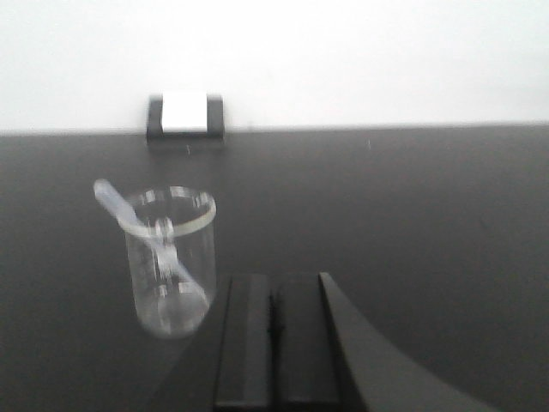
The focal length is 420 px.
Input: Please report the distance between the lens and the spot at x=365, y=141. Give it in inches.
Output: 32.9 inches or so.
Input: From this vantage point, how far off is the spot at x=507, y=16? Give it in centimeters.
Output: The depth is 86.2 centimeters.
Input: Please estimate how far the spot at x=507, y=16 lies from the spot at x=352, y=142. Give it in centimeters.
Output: Somewhere around 41.1 centimeters.
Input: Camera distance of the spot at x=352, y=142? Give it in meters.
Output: The depth is 0.829 meters.
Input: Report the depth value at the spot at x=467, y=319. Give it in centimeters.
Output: It's 36.9 centimeters away.
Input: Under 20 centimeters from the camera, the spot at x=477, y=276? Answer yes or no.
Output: no
